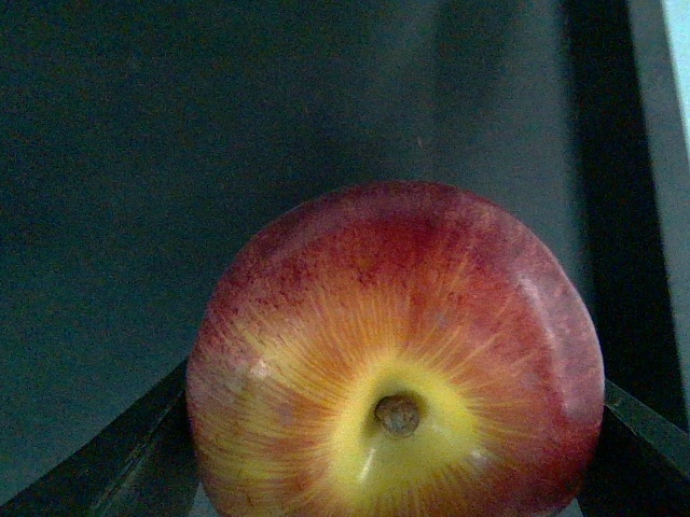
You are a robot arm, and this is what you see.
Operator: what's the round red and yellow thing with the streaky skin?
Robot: It's an apple.
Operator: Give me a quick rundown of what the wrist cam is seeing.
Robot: A red and yellow apple sits at the bottom of the view, with its stem end facing the camera and dark gripper parts on either side of it. Behind it is a dark, plain surface with a darker edge along the right. A bit of pale blue shows in the top right corner.
Operator: Where along the depth axis is pixel [585, 333], counting from the camera?
Robot: The camera is 69 mm from pixel [585, 333].
Operator: Compute the depth of the apple at [396, 357] in camera coordinates.
Robot: It's roughly 65 mm from the lens.
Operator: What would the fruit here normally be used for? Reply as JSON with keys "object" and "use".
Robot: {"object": "apple", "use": "eating"}
